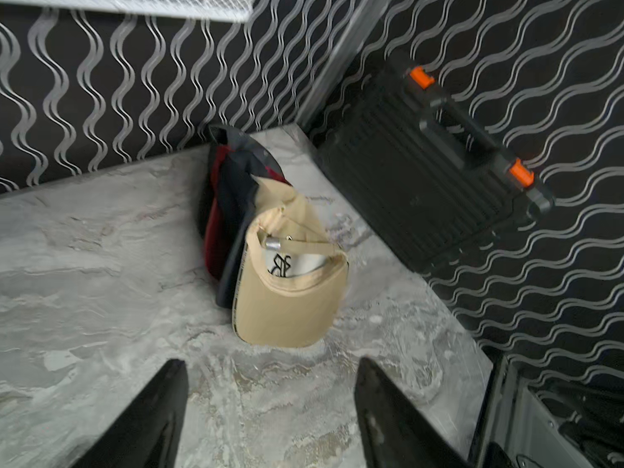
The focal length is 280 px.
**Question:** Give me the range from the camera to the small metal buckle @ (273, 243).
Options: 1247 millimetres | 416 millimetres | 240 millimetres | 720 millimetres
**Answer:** 416 millimetres

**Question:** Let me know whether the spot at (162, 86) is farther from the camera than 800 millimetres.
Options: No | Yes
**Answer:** No

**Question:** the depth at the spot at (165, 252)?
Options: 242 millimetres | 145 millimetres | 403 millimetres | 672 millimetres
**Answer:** 403 millimetres

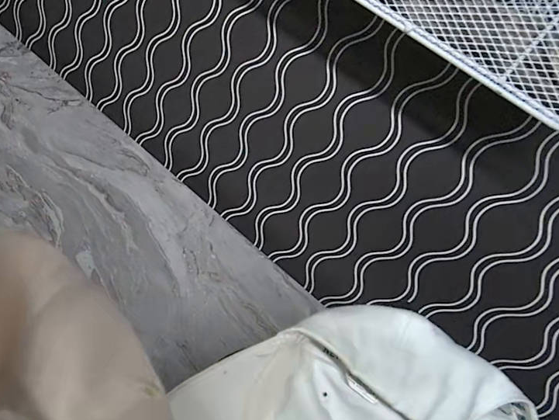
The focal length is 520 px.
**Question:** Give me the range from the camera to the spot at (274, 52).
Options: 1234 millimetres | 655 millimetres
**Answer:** 655 millimetres

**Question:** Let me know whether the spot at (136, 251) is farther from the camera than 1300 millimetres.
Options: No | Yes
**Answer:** No

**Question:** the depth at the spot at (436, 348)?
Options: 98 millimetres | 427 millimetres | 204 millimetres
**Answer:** 427 millimetres

